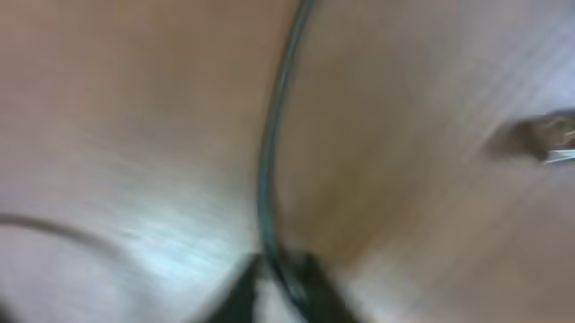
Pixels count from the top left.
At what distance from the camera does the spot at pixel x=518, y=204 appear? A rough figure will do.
8 cm.
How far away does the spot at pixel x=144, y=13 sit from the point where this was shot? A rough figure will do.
9 cm.
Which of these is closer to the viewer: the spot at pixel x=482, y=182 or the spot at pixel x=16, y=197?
The spot at pixel x=482, y=182.
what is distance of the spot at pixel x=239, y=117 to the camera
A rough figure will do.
9 cm.
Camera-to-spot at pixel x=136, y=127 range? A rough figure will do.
10 cm.
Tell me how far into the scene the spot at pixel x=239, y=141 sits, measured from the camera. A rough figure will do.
9 cm.
